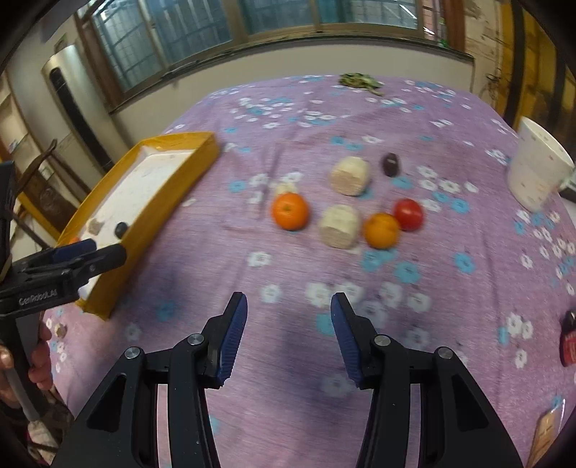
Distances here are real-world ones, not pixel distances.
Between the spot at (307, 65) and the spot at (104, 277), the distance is 131 cm.
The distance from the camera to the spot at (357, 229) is 18 cm.
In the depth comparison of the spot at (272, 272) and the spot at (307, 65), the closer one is the spot at (272, 272).
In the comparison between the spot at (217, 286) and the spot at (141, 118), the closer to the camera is the spot at (217, 286).
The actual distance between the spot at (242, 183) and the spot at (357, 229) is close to 16 cm.
